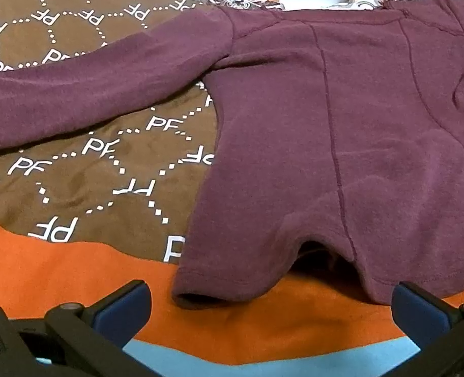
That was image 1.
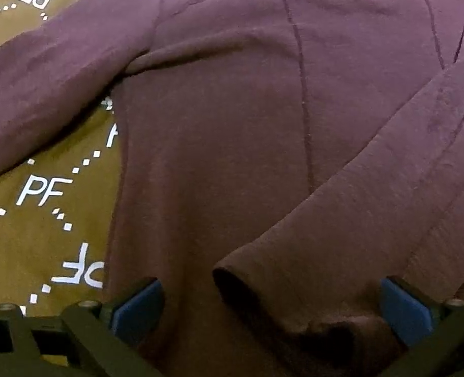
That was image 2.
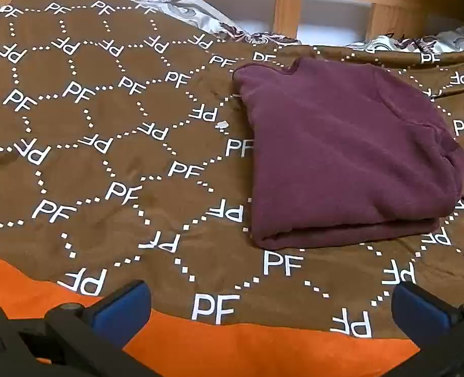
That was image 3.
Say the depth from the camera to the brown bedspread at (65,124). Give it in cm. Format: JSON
{"value_cm": 36}
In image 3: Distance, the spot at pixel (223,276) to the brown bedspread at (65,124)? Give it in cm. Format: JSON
{"value_cm": 23}
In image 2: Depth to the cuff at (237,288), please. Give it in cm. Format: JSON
{"value_cm": 15}
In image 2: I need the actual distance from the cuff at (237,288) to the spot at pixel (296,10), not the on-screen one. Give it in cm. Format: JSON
{"value_cm": 23}
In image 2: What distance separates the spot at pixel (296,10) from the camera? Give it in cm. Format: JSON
{"value_cm": 28}
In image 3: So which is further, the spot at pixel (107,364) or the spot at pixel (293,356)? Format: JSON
{"value": "spot at pixel (293,356)"}
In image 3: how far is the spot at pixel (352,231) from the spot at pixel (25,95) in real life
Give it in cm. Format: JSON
{"value_cm": 35}
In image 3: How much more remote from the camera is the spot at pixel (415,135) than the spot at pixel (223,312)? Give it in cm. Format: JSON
{"value_cm": 7}
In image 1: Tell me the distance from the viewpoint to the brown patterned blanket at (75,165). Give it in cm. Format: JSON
{"value_cm": 30}
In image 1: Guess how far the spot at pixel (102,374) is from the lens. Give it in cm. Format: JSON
{"value_cm": 7}
